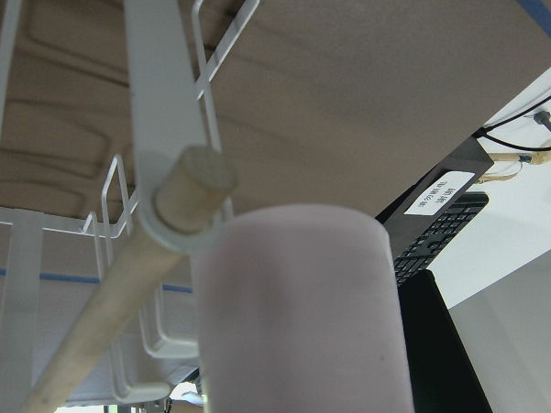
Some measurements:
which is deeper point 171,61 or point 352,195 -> point 352,195
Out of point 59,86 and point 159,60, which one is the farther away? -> It's point 59,86.
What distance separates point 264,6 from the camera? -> The depth is 241 mm.
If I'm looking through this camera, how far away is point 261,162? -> It's roughly 341 mm from the lens.
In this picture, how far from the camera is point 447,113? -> Depth: 348 mm.
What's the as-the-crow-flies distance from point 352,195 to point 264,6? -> Around 212 mm, point to point.
